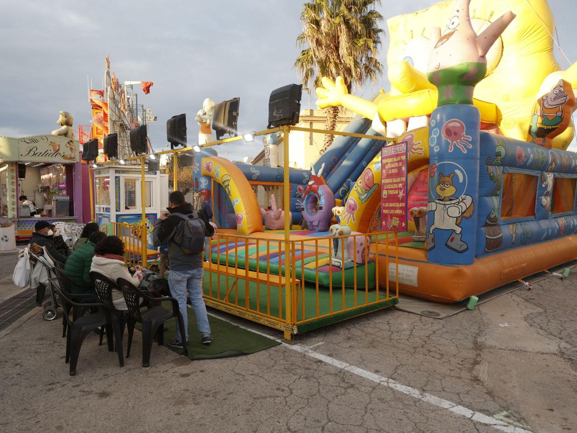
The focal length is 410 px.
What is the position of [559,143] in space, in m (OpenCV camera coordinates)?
(6.38, -1.73, 9.78)

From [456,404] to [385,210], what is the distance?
3.57 m

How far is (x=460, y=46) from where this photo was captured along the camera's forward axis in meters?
6.40

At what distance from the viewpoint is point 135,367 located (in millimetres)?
4096

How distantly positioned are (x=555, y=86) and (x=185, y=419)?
900cm

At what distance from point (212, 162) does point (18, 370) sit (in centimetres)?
676

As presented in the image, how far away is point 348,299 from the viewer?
5.94 metres

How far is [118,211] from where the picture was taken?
12.0m

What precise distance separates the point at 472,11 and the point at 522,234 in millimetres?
5560

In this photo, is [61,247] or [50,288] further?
[61,247]

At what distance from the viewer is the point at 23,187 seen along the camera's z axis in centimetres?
1886

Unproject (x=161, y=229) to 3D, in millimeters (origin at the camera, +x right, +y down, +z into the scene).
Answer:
(-1364, 136, 4425)

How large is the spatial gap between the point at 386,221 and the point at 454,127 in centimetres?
174

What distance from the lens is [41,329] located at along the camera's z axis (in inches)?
208

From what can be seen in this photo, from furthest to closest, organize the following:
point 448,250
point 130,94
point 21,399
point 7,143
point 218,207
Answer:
point 130,94, point 7,143, point 218,207, point 448,250, point 21,399

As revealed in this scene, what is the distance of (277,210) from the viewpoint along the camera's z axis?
11.4m

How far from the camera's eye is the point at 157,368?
4.08 metres

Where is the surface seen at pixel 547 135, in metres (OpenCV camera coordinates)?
(5.49, -1.72, 8.78)

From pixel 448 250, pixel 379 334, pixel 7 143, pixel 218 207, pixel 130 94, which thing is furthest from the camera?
pixel 130 94

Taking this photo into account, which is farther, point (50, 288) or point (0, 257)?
point (0, 257)

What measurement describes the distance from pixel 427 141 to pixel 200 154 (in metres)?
7.79

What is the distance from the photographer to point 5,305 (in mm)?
6479

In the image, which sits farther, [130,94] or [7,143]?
[130,94]
